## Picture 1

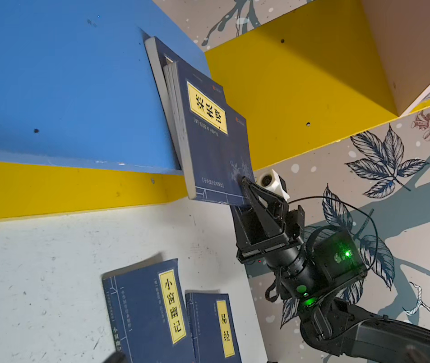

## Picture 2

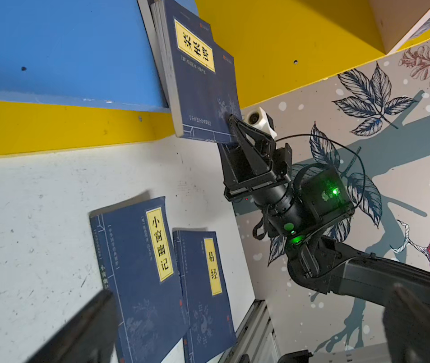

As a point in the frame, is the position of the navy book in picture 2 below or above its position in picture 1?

above

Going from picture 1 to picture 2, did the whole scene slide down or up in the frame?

up

